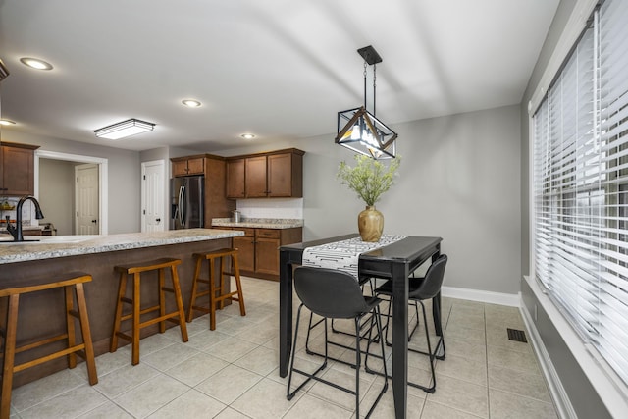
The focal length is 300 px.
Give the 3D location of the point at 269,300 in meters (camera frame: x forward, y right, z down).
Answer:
(3.90, -0.58, 1.18)

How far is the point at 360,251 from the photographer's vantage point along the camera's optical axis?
6.72ft

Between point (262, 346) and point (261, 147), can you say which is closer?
point (262, 346)

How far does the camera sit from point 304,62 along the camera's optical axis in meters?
2.63

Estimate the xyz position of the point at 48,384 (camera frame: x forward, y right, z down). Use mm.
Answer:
(2045, -1805, 1188)

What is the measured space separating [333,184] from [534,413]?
12.2ft

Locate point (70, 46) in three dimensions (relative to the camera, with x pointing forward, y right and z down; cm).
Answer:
(237, -192, -128)

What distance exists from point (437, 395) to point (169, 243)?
2389 mm

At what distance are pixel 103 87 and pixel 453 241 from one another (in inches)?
177

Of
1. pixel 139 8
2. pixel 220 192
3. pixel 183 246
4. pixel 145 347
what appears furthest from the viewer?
pixel 220 192

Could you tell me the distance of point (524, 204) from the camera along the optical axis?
3314 millimetres

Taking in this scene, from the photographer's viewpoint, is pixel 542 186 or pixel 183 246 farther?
pixel 183 246

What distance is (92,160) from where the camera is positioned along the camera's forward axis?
5.75m

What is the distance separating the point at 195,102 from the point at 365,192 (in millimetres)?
2409

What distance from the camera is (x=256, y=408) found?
1800mm

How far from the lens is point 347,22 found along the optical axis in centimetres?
207

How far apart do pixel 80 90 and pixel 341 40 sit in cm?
286

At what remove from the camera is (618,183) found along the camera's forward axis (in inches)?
49.9

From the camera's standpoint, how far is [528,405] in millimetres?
1838

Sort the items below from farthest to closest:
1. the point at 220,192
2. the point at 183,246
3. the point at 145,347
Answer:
the point at 220,192 → the point at 183,246 → the point at 145,347

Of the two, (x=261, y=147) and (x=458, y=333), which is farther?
(x=261, y=147)

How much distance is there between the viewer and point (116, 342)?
2.49 meters

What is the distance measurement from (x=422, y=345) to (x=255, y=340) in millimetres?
1478
